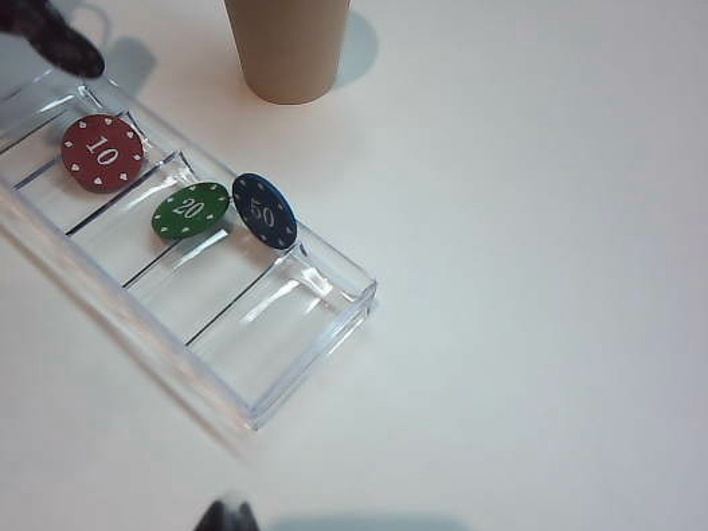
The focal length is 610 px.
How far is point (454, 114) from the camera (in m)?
0.327
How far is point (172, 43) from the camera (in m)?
0.364
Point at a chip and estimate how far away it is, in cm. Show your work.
Pixel: (262, 207)
Edge pixels: (237, 177), (291, 244)
Span in pixels = √((291 − 237)² + (244 − 177)²) = 86 px
True span ≈ 3.8 cm
Depth = focal length × true span / span in pixels = 610 × 3.8 / 86 = 27.0 cm
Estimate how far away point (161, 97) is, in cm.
34.1
